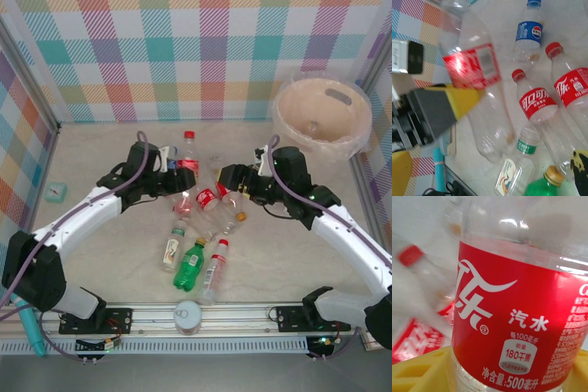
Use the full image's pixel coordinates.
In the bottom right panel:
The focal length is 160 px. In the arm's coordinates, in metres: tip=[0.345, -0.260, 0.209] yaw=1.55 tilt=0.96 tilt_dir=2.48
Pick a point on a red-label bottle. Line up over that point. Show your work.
Red-label bottle: pixel (513, 330)
Spot straight below the gripper: (437, 347)
Gap right in the picture ≈ -0.027 m (as if seen from straight overhead; perspective puts the point's pixel right of the landing spot)
Gap up in the picture ≈ 0.012 m
Picture right, in the arm's axes = (cos(yaw), sin(yaw)) = (cos(1.55), sin(1.55)) = (0.021, 1.000)
Picture up, in the arm's axes = (-sin(yaw), cos(yaw)) = (-1.000, 0.021)
Move = gap right × picture right + gap up × picture up = -0.027 × (0.021, 1.000) + 0.012 × (-1.000, 0.021) = (-0.013, -0.027) m
Goal = tip + move = (0.345, -0.260) + (-0.013, -0.027) = (0.332, -0.287) m
Length of the move = √((-0.013)² + (-0.027)²) = 0.030 m
Lined up to begin with (within 0.02 m)? 0.030 ≥ 0.02, so no
